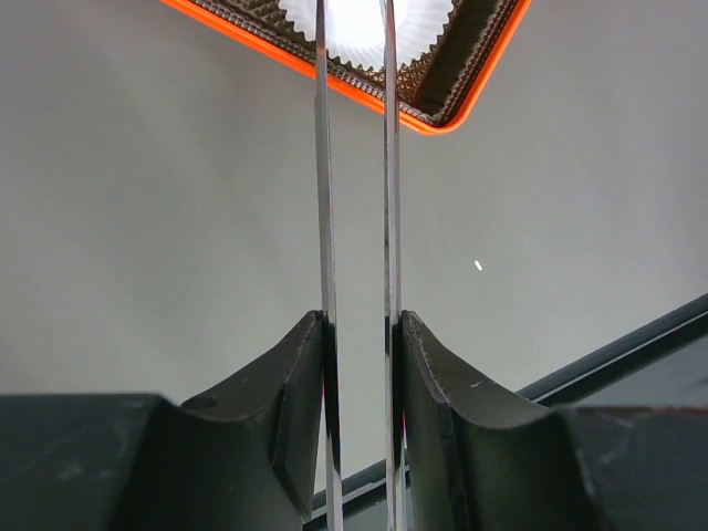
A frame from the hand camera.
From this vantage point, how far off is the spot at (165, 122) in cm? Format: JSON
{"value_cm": 21.1}
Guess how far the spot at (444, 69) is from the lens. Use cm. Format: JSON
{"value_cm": 18.9}
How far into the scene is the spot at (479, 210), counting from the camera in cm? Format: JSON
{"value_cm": 26.3}
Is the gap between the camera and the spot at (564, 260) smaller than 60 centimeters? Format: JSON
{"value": true}
